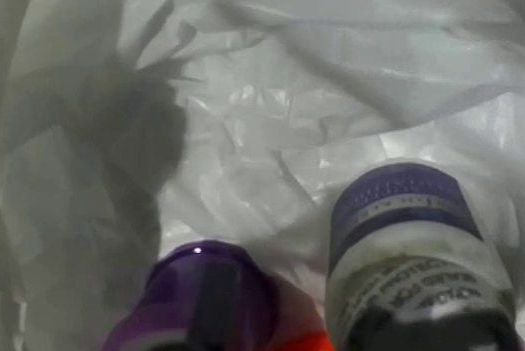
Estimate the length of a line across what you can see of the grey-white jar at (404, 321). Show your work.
Actual size ≈ 4.2 cm
Edge pixels: (330, 340), (512, 295)
Apparent size = sqrt((512 - 330)^2 + (340 - 295)^2) = 187 px
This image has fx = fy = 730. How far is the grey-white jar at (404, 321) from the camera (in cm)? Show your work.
Distance from the camera = focal length * actual size / apparent size = 730 * 4.2 / 187 = 16.4 cm
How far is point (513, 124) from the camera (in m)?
0.217
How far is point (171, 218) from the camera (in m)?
0.240
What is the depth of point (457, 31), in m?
0.193
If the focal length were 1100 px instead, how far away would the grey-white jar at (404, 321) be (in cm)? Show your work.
Distance from the camera = focal length * actual size / apparent size = 1100 * 4.2 / 187 = 24.7 cm
